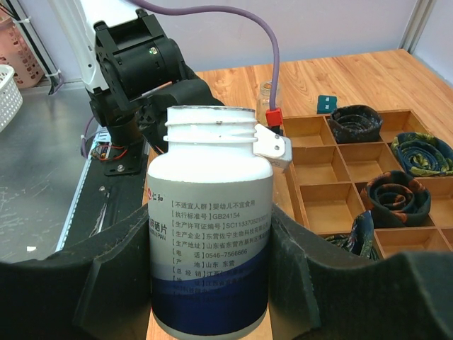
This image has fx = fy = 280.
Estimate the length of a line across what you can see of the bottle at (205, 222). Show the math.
Real size ~ 4.4 cm
Edge pixels: (149, 222), (270, 222)
Size in pixels = 270 - 149 = 121 px
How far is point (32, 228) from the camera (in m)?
0.457
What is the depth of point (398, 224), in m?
0.359
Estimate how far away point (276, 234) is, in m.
0.098
